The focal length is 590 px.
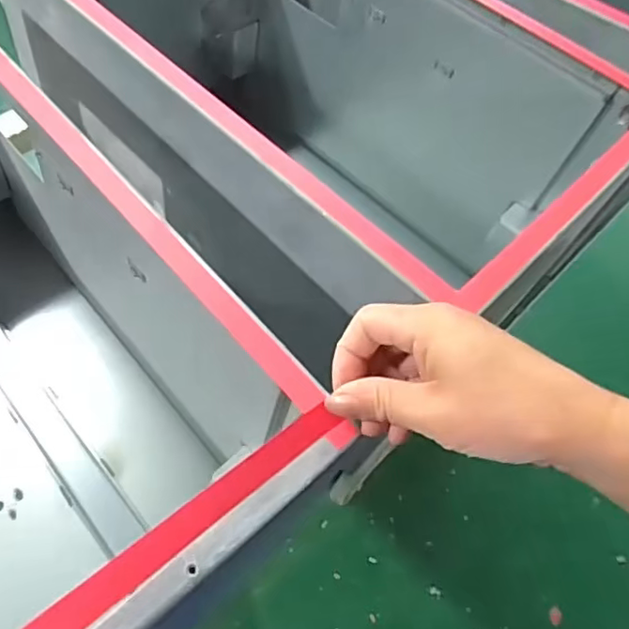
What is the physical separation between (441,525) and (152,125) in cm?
114.3

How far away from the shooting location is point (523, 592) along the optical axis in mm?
1286

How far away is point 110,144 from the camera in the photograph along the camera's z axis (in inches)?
21.76

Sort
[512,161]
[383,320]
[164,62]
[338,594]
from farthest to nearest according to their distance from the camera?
[338,594] > [512,161] > [164,62] > [383,320]

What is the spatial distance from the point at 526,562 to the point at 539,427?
4.017 feet

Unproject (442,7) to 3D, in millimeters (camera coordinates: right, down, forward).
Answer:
(123, -297, 566)

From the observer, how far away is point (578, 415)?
0.229 metres

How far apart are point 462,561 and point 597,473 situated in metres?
1.174

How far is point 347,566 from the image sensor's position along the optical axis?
1.256 m

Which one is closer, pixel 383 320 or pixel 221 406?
pixel 383 320

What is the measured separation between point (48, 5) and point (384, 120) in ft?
1.251

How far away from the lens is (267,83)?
0.794 metres

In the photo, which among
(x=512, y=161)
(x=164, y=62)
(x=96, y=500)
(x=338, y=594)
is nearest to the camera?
(x=164, y=62)

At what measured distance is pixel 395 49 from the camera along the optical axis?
62.6 centimetres

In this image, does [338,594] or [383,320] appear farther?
[338,594]

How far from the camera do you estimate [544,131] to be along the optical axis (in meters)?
0.571

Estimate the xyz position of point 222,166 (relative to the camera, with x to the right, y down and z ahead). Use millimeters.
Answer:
(-69, -111, 430)

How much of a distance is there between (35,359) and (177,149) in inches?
11.92

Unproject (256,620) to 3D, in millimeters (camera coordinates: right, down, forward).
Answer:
(-115, 589, 1173)

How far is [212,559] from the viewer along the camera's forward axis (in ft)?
0.874

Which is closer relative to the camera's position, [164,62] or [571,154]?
[164,62]

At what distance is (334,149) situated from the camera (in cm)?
78.5

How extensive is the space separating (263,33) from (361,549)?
1026 mm
